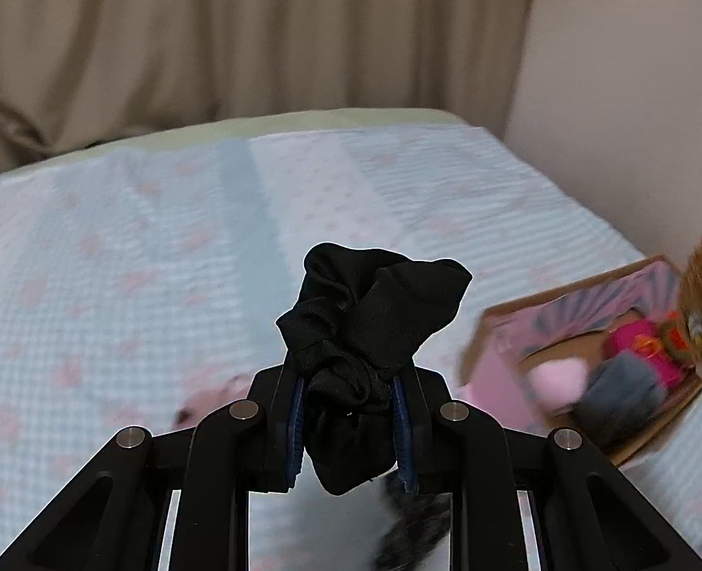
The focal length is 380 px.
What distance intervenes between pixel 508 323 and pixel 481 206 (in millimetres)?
318

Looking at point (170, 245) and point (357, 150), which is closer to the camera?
point (170, 245)

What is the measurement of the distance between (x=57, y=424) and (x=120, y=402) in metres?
0.080

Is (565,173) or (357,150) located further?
(565,173)

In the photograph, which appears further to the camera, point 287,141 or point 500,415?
point 287,141

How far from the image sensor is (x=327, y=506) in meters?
0.276

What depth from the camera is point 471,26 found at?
776mm

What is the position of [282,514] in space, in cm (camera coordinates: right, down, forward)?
(-5.5, 19.0, 26.7)

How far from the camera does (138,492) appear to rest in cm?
5.6

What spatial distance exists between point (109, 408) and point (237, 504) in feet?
1.110

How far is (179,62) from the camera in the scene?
65.9 centimetres

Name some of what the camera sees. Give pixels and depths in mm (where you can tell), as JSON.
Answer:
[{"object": "bunched black cloth", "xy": [371, 336], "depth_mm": 95}, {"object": "wall", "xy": [687, 84]}, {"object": "black patterned cloth", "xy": [411, 538], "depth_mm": 230}, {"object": "pink cardboard box", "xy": [509, 354], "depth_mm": 278}, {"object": "bed", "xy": [105, 299], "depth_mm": 392}]

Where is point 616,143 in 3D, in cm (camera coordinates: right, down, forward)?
(59.3, -29.6, 64.2)

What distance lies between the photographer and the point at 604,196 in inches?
28.09

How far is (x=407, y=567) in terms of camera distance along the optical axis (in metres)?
0.220

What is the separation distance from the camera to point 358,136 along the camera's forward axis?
0.722 metres

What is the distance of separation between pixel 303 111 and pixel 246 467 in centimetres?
86.4

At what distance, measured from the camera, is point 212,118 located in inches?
32.56
